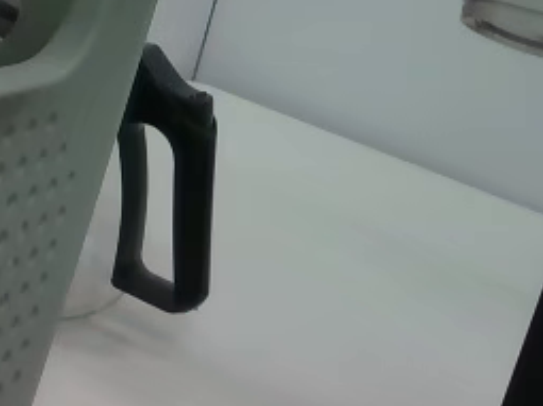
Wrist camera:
[request] With 12 o'clock as straight ahead, which is closer to the direction of the black looped handle for a viewer at the camera looking where it looks: 9 o'clock or 3 o'clock?
[reply] 9 o'clock
[request] Would swinging the camera left bring the black looped handle closer to the middle of the image?
[reply] yes
